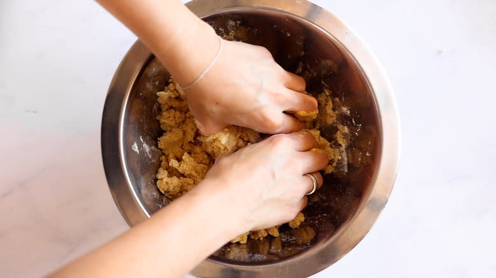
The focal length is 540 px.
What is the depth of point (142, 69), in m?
0.502
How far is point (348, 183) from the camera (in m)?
0.537
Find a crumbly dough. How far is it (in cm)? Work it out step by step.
Position in the image: (206, 148)
Opposite edges: (158, 146), (345, 145)
Size in pixels = sqrt((345 - 158)^2 + (146 - 145)^2) = 187 px
Real size: about 19.0 cm
Distance = focal length * real size / size in pixels = 540 * 19.0 / 187 = 54.9 cm
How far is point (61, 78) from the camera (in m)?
0.618
